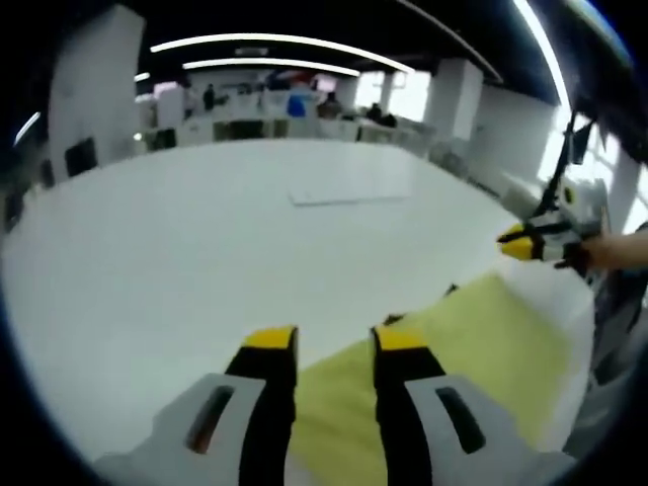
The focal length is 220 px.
Q: I'd like the distance from the camera to the white table at (203, 243).
(A) 20.1in
(B) 9.9in
A: B
Q: Give me the direct distance from the white table at (203, 243) to the garment at (456, 354).
(A) 12.8in
(B) 7.8in
A: A
Q: Estimate how far from the lens pixel (343, 263) is.
(A) 6.8in
(B) 10.4in
(C) 16.1in
A: B
Q: Is pixel (337, 401) or the garment at (456, 354) the nearer one?
(A) pixel (337, 401)
(B) the garment at (456, 354)
A: A
